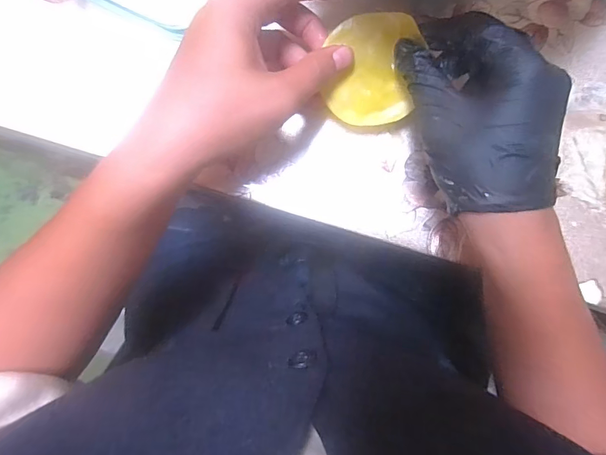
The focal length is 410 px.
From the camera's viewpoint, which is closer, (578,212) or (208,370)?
(208,370)

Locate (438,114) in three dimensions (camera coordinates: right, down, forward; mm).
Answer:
(76, -63, 221)

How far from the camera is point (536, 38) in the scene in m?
0.281

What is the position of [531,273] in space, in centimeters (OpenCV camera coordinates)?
(12.6, 2.5, 22.1)

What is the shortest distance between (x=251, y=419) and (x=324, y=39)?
22.0 cm

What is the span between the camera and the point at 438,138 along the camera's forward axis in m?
0.223

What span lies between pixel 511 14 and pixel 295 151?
0.185m

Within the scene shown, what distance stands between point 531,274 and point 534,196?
44mm

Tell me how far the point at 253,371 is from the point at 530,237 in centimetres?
16.2

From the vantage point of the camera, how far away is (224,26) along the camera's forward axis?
205 mm

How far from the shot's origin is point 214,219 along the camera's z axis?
44.4cm

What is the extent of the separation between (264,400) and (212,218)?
274 mm

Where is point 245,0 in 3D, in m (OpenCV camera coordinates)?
(-0.030, -0.120, 0.210)

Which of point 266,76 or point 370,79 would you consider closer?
point 266,76

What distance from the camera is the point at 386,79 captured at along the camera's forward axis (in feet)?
0.847

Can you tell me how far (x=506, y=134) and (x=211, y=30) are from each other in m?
0.160

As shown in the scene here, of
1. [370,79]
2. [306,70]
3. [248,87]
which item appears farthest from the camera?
[370,79]

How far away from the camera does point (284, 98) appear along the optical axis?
0.214 metres

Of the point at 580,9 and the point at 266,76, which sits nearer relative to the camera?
the point at 266,76

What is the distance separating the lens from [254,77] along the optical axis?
208 mm

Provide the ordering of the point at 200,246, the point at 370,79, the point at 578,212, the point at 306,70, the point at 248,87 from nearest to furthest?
the point at 248,87 < the point at 306,70 < the point at 370,79 < the point at 578,212 < the point at 200,246

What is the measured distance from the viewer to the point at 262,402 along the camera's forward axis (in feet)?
0.645

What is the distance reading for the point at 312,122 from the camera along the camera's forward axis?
28.9 centimetres
